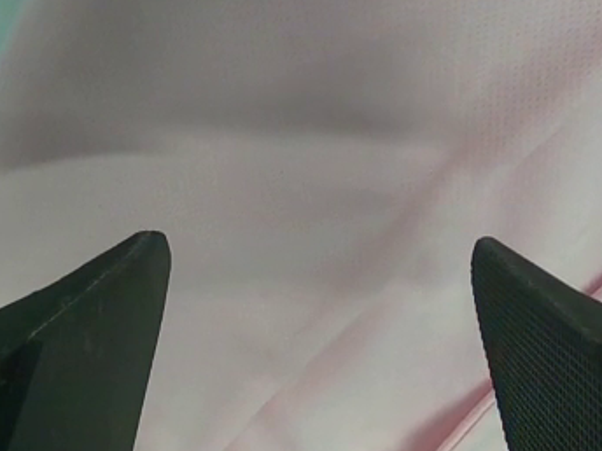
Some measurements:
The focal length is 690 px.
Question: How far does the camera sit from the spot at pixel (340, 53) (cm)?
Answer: 15.8 cm

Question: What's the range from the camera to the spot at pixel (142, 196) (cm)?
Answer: 18.5 cm

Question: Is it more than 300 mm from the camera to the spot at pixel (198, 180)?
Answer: No

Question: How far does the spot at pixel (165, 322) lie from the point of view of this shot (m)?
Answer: 0.217 m

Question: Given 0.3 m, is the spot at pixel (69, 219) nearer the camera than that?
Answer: Yes

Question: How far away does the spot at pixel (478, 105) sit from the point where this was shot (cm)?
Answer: 16.6 cm

